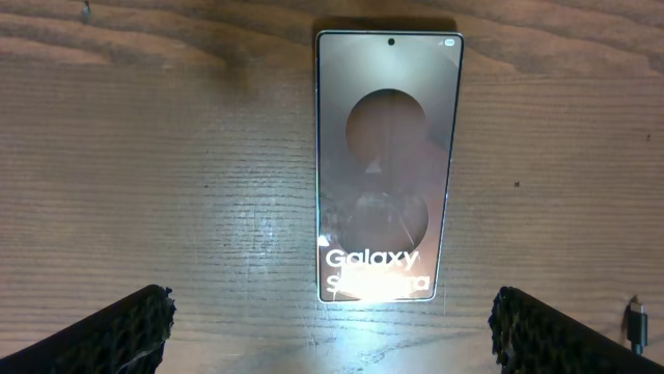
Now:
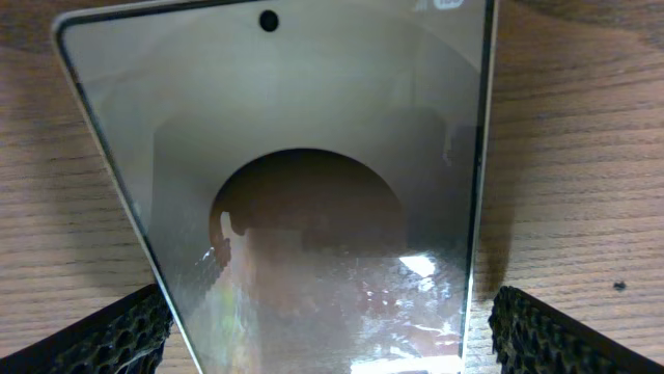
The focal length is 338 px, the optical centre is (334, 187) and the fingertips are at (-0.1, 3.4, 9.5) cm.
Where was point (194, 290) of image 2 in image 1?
[330, 149]
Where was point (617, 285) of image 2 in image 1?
[516, 183]
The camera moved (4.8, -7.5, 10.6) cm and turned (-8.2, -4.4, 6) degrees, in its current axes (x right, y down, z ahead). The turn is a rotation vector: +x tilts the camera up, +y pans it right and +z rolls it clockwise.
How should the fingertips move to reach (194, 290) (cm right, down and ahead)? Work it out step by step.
Match in image 1: (330, 149)
Lens distortion: small
Corrected for the turn = (330, 149) rotated by (8.2, 4.4, -6) degrees = (350, 98)
Disparity in y = 98 − 290 = -192 px
Pixels from centre = 98 − 187 = -89 px
Depth = (focal length × move down − pixels from centre × move ahead) ÷ disparity = (338 × (-7.5) − (-89) × 10.6) ÷ (-192) = (-2535 − (-943.4)) ÷ (-192) = -1591.6 ÷ (-192) = 8.3 cm
Right of the camera = (x − centre x) × depth ÷ focal length = (194 − 334) × 8.3 ÷ 338 = -3.4 cm
Down from the camera = (y − centre y) × depth ÷ focal length = (290 − 187) × 8.3 ÷ 338 = 2.5 cm
From the fingertips = (right, down, depth) − fingertips = (-3.4, 2.5, 8.3) − (-0.1, 3.4, 9.5) = (-3.3, -0.9, -1.2) cm
Would closing now pinch that exact spot? maybe
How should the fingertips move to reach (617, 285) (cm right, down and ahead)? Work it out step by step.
Match in image 1: (516, 183)
Lens distortion: small
Corrected for the turn = (516, 183) rotated by (8.2, 4.4, -6) degrees = (550, 111)
Disparity in y = 111 − 285 = -174 px
Pixels from centre = 111 − 187 = -76 px
Depth = (focal length × move down − pixels from centre × move ahead) ÷ disparity = (338 × (-7.5) − (-76) × 10.6) ÷ (-174) = (-2535 − (-805.6)) ÷ (-174) = -1729.4 ÷ (-174) = 9.9 cm
Right of the camera = (x − centre x) × depth ÷ focal length = (617 − 334) × 9.9 ÷ 338 = 8.3 cm
Down from the camera = (y − centre y) × depth ÷ focal length = (285 − 187) × 9.9 ÷ 338 = 2.9 cm
From the fingertips = (right, down, depth) − fingertips = (8.3, 2.9, 9.9) − (-0.1, 3.4, 9.5) = (8.4, -0.5, 0.4) cm
Would closing now pinch that exact spot? no
